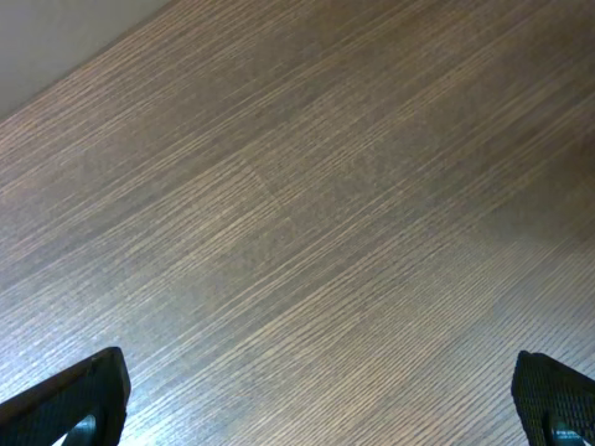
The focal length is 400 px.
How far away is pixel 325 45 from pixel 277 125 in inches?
3.01

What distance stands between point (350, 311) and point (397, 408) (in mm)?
71

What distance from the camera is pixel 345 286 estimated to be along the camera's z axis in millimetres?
281

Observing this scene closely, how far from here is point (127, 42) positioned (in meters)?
0.328

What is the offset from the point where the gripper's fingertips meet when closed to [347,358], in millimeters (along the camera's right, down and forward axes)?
(27, 58, 178)

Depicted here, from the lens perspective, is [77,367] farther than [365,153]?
No

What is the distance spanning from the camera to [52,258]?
30.4 centimetres

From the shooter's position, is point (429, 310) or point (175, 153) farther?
point (175, 153)

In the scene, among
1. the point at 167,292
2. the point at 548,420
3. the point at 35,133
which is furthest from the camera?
the point at 35,133

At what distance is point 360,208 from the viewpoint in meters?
0.289

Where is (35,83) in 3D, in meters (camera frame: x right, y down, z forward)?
(-0.193, -0.103, 0.312)

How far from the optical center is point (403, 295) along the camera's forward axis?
27.6 cm

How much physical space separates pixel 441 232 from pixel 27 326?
300mm

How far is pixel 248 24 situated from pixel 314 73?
0.068m

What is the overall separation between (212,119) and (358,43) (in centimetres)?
12.8

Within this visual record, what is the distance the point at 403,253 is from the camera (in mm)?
281

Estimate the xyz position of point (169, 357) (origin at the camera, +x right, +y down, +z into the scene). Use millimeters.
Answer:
(-87, 92, 284)

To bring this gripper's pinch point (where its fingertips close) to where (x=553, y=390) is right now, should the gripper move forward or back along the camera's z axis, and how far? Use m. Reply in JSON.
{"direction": "back", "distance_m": 0.018}

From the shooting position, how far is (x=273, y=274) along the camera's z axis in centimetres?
28.7

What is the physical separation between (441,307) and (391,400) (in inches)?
2.81

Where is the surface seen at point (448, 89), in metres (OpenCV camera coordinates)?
(0.116, -0.102, 0.299)

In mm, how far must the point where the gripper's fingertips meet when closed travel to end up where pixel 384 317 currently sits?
190

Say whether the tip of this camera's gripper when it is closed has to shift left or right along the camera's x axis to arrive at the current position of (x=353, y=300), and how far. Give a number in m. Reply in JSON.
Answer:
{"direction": "right", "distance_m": 0.032}

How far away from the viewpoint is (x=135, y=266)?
0.975 feet

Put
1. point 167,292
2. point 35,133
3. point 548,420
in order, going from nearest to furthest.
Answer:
point 548,420
point 167,292
point 35,133

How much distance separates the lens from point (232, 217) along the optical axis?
0.974ft
